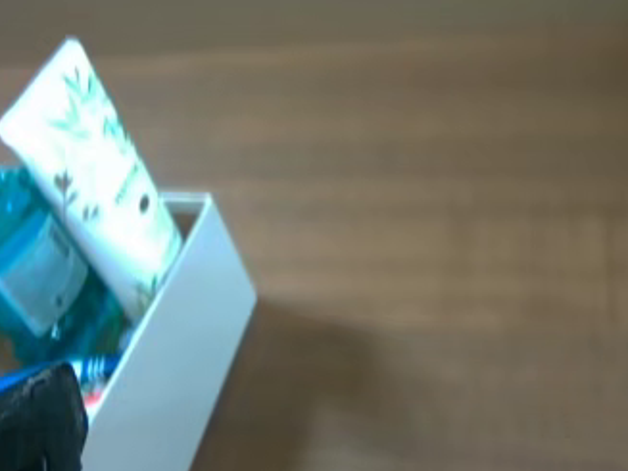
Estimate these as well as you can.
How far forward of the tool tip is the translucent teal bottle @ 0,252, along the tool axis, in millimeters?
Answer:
230 mm
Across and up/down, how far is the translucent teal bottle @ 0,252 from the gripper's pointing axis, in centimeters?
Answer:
23.0 cm to the left, 12.1 cm down
